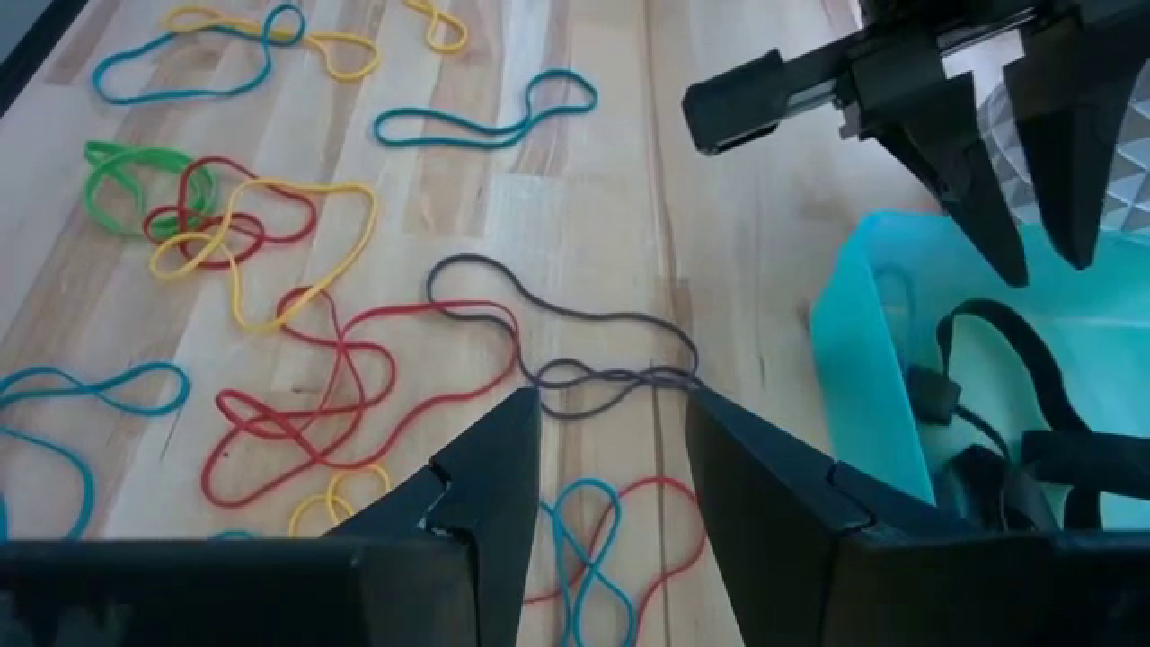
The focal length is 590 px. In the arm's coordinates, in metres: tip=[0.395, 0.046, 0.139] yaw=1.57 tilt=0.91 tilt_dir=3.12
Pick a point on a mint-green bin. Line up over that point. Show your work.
Mint-green bin: at (911, 270)
Spot straight below the gripper: (583, 560)
Offset right in the image ≈ 0.161 m
Offset up in the image ≈ 0.131 m
Image right, in the arm's axes = (cos(yaw), sin(yaw)) = (cos(1.57), sin(1.57)) = (0.001, 1.000)
Image up, in the arm's axes = (-sin(yaw), cos(yaw)) = (-1.000, 0.001)
Move = offset right × image right + offset up × image up = 0.161 × (0.001, 1.000) + 0.131 × (-1.000, 0.001) = (-0.131, 0.161) m
Goal = tip + move = (0.395, 0.046) + (-0.131, 0.161) = (0.264, 0.207) m
Distance to move = √((-0.131)² + 0.161²) = 0.208 m
Lined up before moving (within 0.02 m)? 0.208 ≥ 0.02, so no
